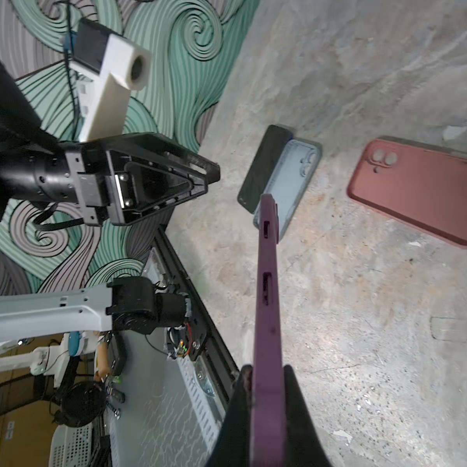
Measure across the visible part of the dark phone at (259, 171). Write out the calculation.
Actual size ≈ 14.7 cm
Endpoints: (242, 205), (282, 127)
Size in the image = sqrt((282 - 242)^2 + (205 - 127)^2) = 88 px
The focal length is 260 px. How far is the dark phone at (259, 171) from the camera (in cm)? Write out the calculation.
Distance = focal length * actual size / size in the image = 260 * 14.7 / 88 = 43.4 cm
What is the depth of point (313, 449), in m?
0.064
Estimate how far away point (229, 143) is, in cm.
58.6
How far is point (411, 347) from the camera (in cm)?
25.2
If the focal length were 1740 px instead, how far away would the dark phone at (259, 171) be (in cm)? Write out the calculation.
Distance = focal length * actual size / size in the image = 1740 * 14.7 / 88 = 290.7 cm
